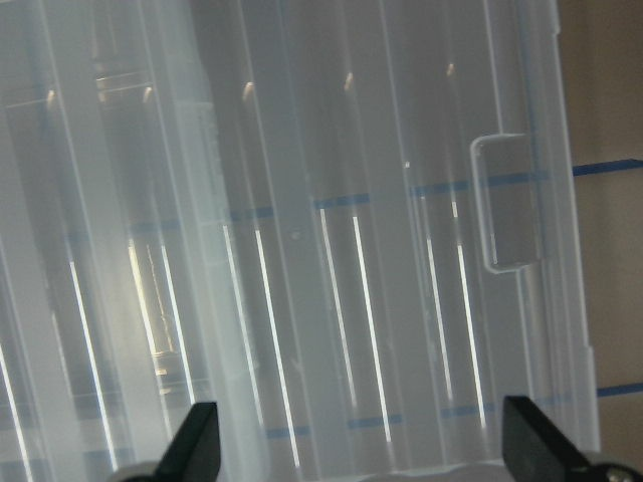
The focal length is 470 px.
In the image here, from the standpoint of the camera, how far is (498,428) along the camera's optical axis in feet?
1.63

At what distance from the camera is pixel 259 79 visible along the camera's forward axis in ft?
1.52

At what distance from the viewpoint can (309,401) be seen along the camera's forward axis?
50.0 centimetres

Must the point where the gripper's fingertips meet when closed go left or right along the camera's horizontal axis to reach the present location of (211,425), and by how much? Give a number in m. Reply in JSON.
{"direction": "left", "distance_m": 0.045}

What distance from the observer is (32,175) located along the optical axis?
1.550ft

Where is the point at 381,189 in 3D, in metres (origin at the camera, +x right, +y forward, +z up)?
(0.059, 0.475, 0.053)

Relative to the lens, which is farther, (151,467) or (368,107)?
(151,467)

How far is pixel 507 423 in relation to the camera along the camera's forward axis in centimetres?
14.3

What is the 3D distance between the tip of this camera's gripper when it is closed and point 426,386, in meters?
0.36

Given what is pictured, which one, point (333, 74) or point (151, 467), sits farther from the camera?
point (151, 467)

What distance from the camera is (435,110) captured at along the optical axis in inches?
18.37

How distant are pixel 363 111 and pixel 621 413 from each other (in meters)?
0.42

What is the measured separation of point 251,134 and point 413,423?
1.145 ft

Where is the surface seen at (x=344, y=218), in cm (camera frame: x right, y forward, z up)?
(2.1, 47.9, 2.3)

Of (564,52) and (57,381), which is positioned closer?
(564,52)

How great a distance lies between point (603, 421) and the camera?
505 millimetres

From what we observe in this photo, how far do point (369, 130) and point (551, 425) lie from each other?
38.2 cm

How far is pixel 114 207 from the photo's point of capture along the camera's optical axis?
47.6 cm

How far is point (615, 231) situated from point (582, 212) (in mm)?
41

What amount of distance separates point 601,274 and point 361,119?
0.973 ft

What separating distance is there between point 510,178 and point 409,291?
0.507ft

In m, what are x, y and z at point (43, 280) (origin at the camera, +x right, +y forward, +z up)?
(-0.291, 0.485, -0.041)

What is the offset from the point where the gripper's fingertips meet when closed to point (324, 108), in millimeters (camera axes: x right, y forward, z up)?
(-11, 306, 189)

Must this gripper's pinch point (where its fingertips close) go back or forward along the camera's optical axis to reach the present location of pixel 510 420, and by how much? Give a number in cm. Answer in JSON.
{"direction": "back", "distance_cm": 2.0}

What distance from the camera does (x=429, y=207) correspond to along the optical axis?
1.567 ft
